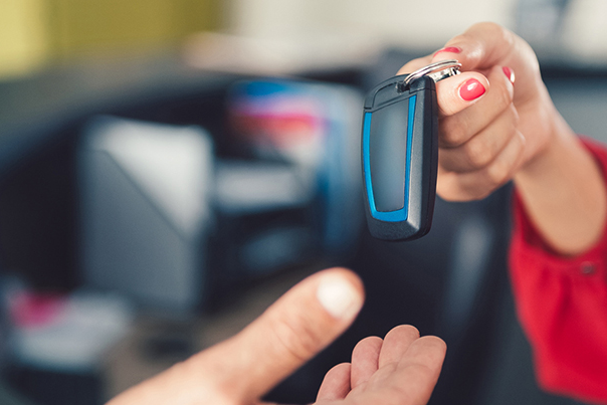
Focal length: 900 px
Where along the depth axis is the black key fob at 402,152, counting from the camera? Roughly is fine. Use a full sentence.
The distance from the camera to the black key fob at 402,152 is 444 mm.
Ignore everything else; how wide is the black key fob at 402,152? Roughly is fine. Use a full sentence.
Side to side, the width of the black key fob at 402,152 is about 36 mm.
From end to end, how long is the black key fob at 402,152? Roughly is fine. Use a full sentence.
Physically, the black key fob at 402,152 is about 83 mm in length.
